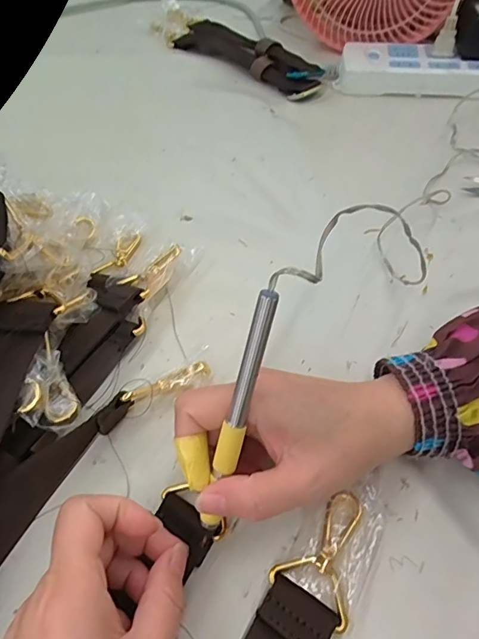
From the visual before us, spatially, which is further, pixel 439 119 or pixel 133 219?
pixel 439 119

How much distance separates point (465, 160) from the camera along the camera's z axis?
44.4cm

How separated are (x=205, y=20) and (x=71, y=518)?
698 millimetres

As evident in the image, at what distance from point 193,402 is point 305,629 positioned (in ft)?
0.39

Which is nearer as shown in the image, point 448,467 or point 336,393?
point 336,393

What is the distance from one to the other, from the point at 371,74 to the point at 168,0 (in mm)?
358

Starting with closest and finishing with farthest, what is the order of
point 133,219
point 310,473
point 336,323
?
1. point 310,473
2. point 336,323
3. point 133,219

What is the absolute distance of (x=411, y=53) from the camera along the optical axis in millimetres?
540

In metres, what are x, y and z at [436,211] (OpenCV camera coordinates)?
(0.172, -0.094, 0.399)

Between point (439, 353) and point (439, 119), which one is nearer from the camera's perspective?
point (439, 353)

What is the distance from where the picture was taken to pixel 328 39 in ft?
1.96

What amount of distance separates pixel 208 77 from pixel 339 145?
0.664ft

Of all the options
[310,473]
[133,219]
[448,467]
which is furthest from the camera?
[133,219]

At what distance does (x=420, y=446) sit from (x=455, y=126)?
1.293 feet

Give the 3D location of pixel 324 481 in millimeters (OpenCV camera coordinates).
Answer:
(40, 76, 215)

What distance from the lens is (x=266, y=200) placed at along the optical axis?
425 mm

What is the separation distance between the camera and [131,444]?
0.922 ft

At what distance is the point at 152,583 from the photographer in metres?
0.21

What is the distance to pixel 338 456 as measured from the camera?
0.22 m

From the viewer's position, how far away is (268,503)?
0.21m

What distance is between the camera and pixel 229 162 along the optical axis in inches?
18.20

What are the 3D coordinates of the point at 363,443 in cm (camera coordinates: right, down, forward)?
(6.1, 6.1, 22.7)

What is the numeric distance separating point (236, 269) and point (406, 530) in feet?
0.72
